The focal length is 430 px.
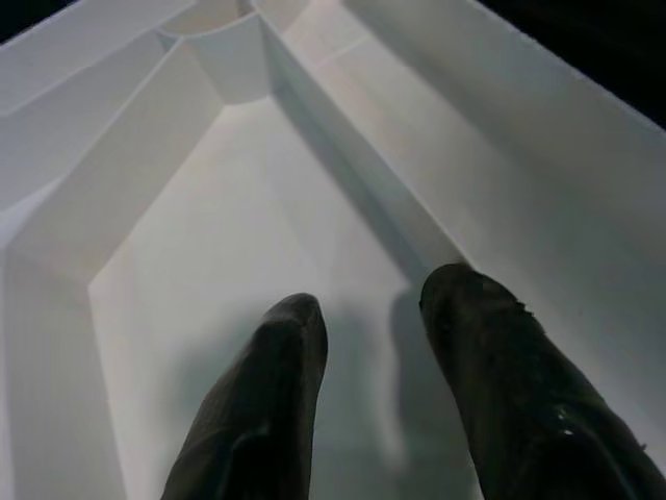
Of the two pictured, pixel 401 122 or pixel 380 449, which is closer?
pixel 380 449

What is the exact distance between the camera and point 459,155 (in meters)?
0.133

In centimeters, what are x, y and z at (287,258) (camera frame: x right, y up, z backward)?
(-1.5, -0.3, -13.2)

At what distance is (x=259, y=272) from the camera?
0.133 metres

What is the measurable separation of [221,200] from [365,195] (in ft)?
0.178

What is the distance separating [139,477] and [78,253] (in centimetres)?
7.9

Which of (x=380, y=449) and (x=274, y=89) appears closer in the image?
(x=380, y=449)

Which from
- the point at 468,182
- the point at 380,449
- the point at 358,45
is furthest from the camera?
the point at 358,45

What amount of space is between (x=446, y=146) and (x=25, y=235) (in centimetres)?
14.0

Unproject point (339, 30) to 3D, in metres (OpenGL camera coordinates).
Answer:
(0.001, 0.089, -0.171)

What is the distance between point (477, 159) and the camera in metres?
0.131

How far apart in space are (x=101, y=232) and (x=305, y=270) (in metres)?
0.080

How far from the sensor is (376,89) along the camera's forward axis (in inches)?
6.12

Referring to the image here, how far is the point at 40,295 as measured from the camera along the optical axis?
134 mm

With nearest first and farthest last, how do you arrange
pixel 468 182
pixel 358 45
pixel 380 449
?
pixel 380 449
pixel 468 182
pixel 358 45

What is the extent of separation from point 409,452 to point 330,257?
5.7 centimetres

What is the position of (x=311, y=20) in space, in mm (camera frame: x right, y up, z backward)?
(-11, 97, -177)

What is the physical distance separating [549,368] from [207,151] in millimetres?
143

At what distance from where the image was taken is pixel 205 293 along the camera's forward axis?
137mm

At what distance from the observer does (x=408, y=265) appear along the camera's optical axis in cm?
11.9

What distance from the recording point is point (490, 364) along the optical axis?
6.8 centimetres

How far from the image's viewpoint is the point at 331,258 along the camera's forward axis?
12.8cm

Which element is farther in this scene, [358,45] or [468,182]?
[358,45]
